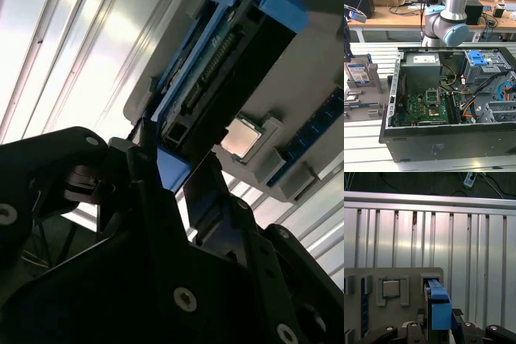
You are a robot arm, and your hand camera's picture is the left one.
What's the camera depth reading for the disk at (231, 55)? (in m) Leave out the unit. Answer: 0.122
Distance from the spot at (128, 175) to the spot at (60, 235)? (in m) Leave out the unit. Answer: 1.408
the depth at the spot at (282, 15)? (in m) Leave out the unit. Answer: 0.106
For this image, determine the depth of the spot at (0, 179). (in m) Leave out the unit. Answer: 0.076
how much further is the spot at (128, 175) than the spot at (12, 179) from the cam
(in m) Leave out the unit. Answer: 0.030
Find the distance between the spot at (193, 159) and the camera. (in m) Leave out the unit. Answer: 0.138
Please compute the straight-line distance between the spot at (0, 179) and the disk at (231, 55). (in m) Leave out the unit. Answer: 0.095
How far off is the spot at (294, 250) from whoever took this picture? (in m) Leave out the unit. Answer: 0.117
